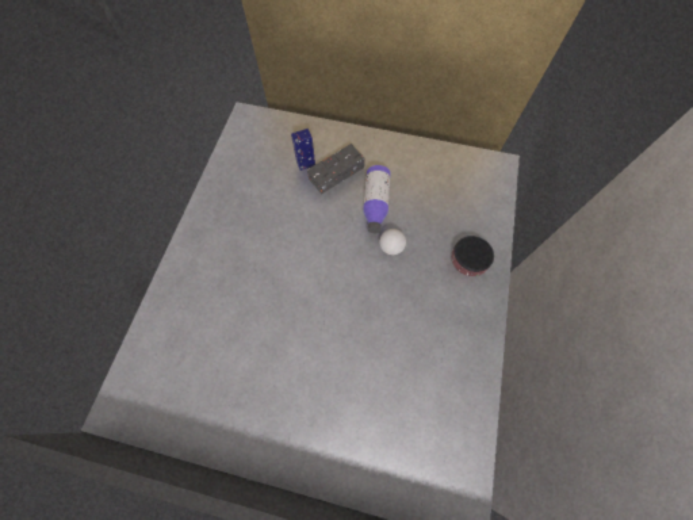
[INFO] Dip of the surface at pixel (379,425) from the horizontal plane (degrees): 0
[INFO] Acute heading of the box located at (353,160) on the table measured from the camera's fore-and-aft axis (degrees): 54
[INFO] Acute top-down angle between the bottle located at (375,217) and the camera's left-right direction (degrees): 85
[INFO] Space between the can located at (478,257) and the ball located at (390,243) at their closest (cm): 10
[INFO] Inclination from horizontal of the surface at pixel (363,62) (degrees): 90
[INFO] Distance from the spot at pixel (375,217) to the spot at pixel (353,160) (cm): 16
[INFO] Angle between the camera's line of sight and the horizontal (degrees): 67
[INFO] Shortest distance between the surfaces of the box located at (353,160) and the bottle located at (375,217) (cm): 3
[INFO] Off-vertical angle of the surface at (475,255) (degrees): 90
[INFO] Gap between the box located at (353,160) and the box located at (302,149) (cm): 2
